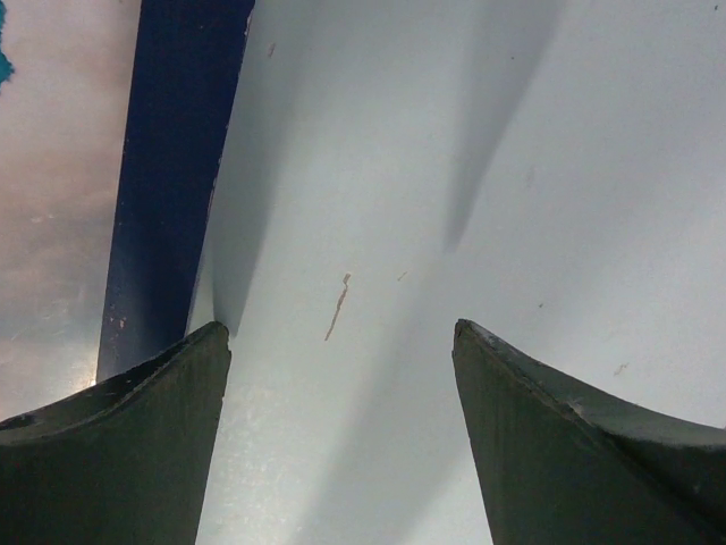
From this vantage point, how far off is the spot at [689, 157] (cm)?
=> It's roughly 16.9 centimeters from the lens.
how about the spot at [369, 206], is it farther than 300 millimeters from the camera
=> No.
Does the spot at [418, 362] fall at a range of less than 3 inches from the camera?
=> No.
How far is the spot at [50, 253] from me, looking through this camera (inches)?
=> 4.7 inches from the camera.
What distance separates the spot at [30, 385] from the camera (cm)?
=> 13.6 centimeters.
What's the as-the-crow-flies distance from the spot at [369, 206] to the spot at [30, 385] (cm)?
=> I'd say 11.2 centimeters.
